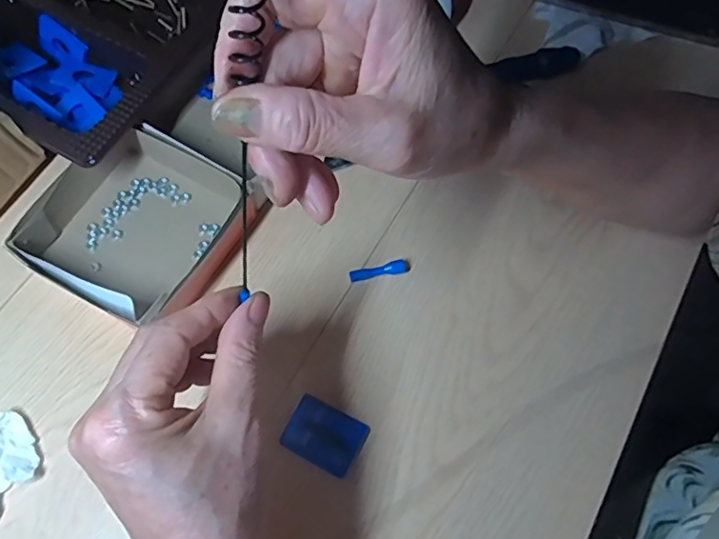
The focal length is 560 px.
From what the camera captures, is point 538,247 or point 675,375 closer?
point 538,247

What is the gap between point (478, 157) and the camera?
0.748ft

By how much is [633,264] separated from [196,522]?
32.5cm

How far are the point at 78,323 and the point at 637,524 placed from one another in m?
0.42

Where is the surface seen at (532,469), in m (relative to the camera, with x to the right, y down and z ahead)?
(0.104, 0.120, 0.341)

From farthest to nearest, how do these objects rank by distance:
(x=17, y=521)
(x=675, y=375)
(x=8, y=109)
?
1. (x=675, y=375)
2. (x=8, y=109)
3. (x=17, y=521)

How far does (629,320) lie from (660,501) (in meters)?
0.14

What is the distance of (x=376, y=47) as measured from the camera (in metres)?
0.20

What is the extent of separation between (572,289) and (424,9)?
25.5cm

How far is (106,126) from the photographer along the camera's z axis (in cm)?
37.0

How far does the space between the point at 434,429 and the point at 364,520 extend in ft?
0.22

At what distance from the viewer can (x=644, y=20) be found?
0.48m

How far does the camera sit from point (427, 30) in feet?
0.65

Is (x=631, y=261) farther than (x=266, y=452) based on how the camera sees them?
Yes

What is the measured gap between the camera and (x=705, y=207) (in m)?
0.34

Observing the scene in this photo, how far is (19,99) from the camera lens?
1.248ft

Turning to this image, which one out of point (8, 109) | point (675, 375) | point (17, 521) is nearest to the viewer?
point (17, 521)

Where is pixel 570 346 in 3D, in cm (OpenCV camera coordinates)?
(13.8, 5.0, 37.5)

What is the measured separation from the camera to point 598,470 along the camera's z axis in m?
0.34

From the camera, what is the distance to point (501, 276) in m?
0.39

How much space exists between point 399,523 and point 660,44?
16.94 inches

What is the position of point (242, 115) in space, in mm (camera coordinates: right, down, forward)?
(-40, -53, 189)

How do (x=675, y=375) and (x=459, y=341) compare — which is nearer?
(x=459, y=341)
